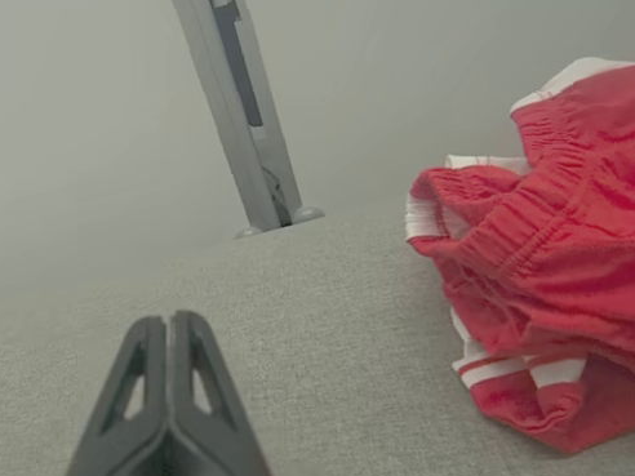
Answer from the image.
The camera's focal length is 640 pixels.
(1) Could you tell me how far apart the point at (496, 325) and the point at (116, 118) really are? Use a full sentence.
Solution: The 3D distance between the point at (496, 325) and the point at (116, 118) comes to 21.3 inches.
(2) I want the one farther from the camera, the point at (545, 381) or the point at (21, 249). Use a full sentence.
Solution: Of the point at (545, 381) and the point at (21, 249), the camera is farther from the point at (21, 249).
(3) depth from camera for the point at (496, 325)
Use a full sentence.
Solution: The image puts the point at (496, 325) at a depth of 9.5 inches.
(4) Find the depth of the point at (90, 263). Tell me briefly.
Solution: The depth of the point at (90, 263) is 29.4 inches.
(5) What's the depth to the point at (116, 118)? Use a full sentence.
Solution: In camera coordinates, the point at (116, 118) has a depth of 26.5 inches.
